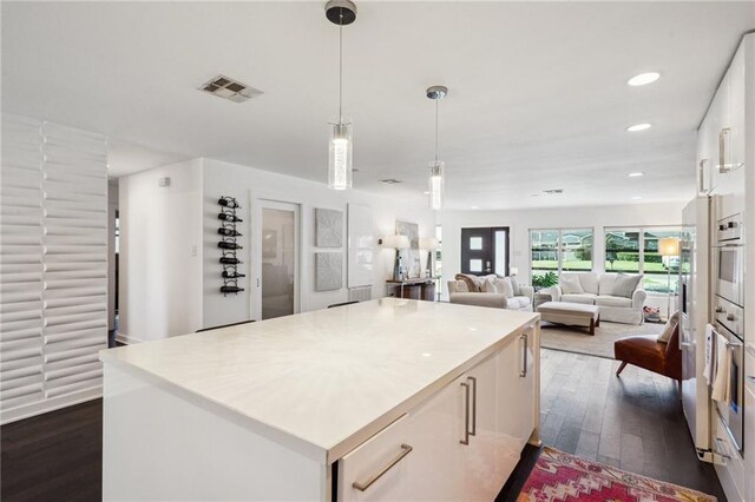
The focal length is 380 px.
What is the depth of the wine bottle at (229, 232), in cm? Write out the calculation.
Endpoints: (217, 229), (241, 235)
True size ≈ 28.6 cm
Apparent size = √((241 - 217)² + (235 - 229)²) = 25 px
Depth = focal length × true size / apparent size = 380 × 28.6 / 25 = 434.7 cm
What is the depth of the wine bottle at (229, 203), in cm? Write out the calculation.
Endpoints: (217, 201), (240, 206)
True size ≈ 27.2 cm
Apparent size = √((240 - 217)² + (206 - 201)²) = 24 px
Depth = focal length × true size / apparent size = 380 × 27.2 / 24 = 430.7 cm
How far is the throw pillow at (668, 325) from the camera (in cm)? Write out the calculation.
Endpoints: (678, 311), (661, 342)
True size ≈ 31.5 cm
Apparent size = √((678 - 661)² + (342 - 311)²) = 35 px
Depth = focal length × true size / apparent size = 380 × 31.5 / 35 = 342.0 cm
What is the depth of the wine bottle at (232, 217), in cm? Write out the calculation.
Endpoints: (217, 215), (243, 220)
True size ≈ 30.4 cm
Apparent size = √((243 - 217)² + (220 - 215)²) = 26 px
Depth = focal length × true size / apparent size = 380 × 30.4 / 26 = 444.3 cm
